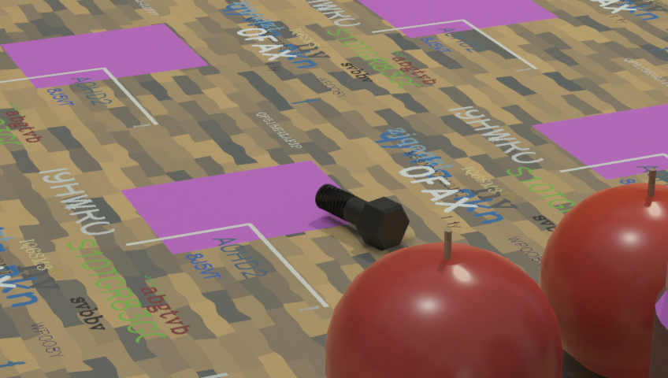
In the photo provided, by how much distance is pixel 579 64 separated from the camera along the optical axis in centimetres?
106.3

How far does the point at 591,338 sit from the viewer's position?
2.355 feet

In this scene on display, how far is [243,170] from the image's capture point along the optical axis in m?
0.927

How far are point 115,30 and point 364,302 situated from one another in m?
0.477

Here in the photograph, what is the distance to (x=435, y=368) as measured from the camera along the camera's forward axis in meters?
0.645

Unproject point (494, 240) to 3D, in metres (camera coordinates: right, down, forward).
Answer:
(0.069, 0.022, 0.859)

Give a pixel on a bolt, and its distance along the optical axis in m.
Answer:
(367, 217), 0.846 m

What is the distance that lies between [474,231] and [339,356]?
21.4 centimetres

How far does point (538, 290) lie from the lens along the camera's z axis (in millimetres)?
676

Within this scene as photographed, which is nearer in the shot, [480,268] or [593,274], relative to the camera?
[480,268]

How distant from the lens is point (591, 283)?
712 mm

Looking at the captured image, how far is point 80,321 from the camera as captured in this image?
2.580ft

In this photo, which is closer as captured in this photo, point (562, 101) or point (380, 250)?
point (380, 250)

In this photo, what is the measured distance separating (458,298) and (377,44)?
45.1cm

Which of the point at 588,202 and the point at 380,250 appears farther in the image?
the point at 380,250

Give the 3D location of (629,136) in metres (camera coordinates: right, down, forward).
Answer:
(0.144, -0.025, 0.970)

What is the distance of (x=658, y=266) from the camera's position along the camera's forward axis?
705mm

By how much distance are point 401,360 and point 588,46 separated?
0.475 metres
